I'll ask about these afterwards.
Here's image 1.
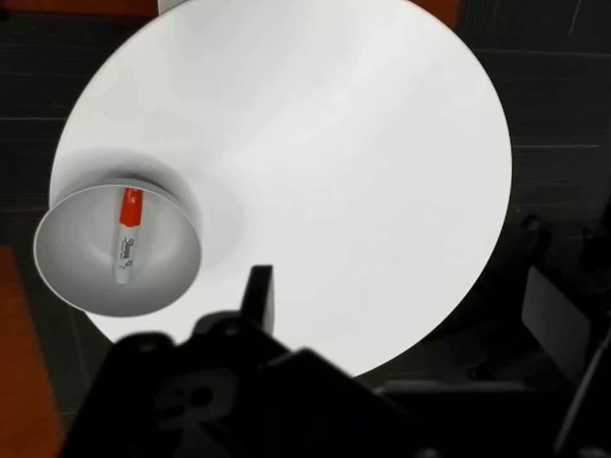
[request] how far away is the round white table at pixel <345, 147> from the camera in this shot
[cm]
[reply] Approximately 57.4 centimeters.
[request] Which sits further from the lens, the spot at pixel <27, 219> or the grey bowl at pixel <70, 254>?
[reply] The spot at pixel <27, 219>.
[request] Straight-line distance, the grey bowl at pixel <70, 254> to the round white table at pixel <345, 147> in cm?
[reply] Approximately 34.4 centimeters.
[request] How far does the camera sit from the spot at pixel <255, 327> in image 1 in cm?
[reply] Approximately 11.7 centimeters.
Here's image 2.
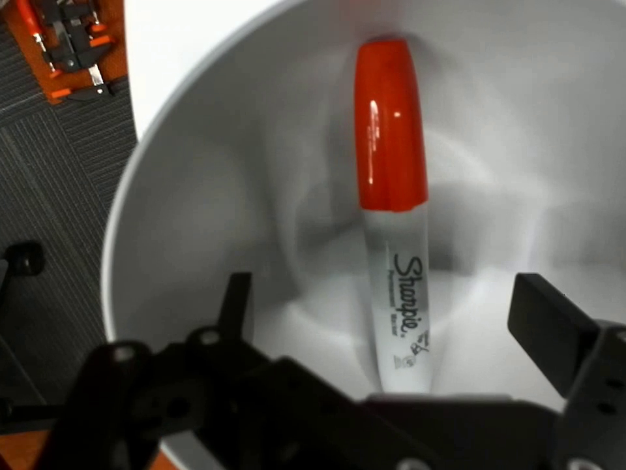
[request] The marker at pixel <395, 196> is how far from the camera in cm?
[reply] Approximately 15.2 centimeters.
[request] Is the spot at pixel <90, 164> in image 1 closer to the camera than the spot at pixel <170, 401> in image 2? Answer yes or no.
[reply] No.
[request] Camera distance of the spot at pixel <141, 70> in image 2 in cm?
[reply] Approximately 16.9 centimeters.
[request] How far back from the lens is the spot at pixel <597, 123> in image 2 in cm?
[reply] Approximately 14.5 centimeters.
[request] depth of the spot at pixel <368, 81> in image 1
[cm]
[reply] Approximately 53.7 centimeters.
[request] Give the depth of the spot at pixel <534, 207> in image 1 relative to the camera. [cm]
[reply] Approximately 164.2 centimeters.
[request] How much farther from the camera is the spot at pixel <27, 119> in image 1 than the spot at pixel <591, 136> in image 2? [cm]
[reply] 101.6 centimeters.
